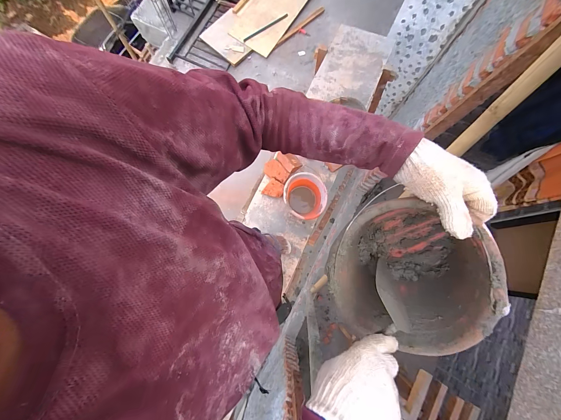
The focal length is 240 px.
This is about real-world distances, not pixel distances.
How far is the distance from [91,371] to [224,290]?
4.76 inches

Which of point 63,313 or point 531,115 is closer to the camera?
point 63,313

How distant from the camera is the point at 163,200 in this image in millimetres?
182

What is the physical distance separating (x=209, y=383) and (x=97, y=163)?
0.744 ft

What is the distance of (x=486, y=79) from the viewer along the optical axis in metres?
0.848

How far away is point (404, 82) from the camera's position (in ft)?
6.894

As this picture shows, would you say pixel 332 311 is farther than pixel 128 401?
Yes

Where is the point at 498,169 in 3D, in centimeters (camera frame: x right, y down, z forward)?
(122.3, -22.8, 132.1)

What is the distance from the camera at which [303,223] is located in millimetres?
1389

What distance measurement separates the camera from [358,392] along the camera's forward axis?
250 mm

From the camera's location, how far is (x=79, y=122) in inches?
5.55

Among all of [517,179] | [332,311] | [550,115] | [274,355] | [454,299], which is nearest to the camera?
[454,299]

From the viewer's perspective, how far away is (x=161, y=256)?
0.171 meters

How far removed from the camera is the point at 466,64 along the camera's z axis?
1.067 m

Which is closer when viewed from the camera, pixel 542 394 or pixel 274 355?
pixel 542 394

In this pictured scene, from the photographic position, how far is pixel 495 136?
4.566 ft

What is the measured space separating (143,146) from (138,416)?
0.595 feet

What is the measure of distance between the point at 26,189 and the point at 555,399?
1.623 feet

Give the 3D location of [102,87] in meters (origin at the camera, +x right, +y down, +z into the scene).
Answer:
(-0.116, -0.079, 0.153)

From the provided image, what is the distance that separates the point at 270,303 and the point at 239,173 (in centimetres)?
248.0

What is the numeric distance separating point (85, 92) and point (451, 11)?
85.91 inches

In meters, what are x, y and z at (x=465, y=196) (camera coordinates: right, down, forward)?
(0.216, -0.016, 0.276)

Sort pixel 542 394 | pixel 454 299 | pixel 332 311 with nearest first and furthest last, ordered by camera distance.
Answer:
1. pixel 542 394
2. pixel 454 299
3. pixel 332 311
